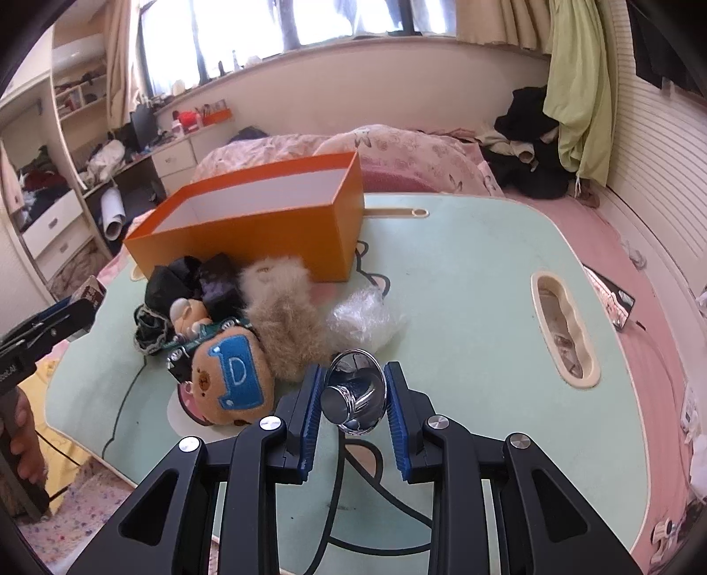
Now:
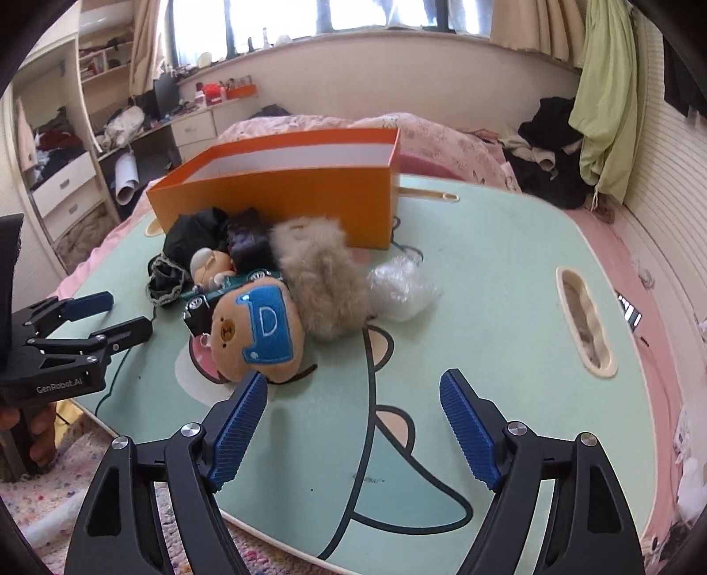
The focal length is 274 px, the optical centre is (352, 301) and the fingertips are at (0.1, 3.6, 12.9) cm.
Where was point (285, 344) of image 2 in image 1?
[255, 390]
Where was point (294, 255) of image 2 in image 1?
[256, 304]
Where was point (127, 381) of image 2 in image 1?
[127, 426]
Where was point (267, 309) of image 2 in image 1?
[236, 359]
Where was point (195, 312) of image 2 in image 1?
[177, 362]
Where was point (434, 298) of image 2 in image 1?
[399, 327]
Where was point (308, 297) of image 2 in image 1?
[271, 345]
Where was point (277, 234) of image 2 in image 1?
[245, 278]
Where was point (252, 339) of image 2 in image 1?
[226, 388]
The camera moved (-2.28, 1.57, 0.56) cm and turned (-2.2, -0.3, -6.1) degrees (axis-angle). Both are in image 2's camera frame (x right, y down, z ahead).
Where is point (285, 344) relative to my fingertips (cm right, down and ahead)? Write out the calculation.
Same point in image 1: (255, 390)
Lens distortion: too large to triangulate
Depth by eye ≈ 13.0 cm
Right of the camera = (x - centre x) × depth / focal length = (285 - 352) × 13.0 / 274 = -3.2 cm
Down from the camera = (y - centre y) × depth / focal length = (344 - 301) × 13.0 / 274 = 2.0 cm
From the fingertips = (right, down, depth) - fingertips = (-3.2, 2.0, 13.0) - (0.1, 3.6, 12.9) = (-3.3, -1.6, 0.1) cm
Would the fingertips close on that exact spot? maybe
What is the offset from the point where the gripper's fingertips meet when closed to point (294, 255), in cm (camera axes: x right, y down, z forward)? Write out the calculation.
Same point in image 1: (256, 304)
Lens distortion: too large to triangulate
Depth by eye ≈ 14.6 cm
Right of the camera = (x - centre x) × depth / focal length = (294 - 352) × 14.6 / 274 = -3.1 cm
Down from the camera = (y - centre y) × depth / focal length = (255 - 301) × 14.6 / 274 = -2.5 cm
From the fingertips = (right, down, depth) - fingertips = (-3.1, -2.5, 14.6) - (0.1, 3.6, 12.9) = (-3.2, -6.1, 1.7) cm
Would the fingertips close on that exact spot? no
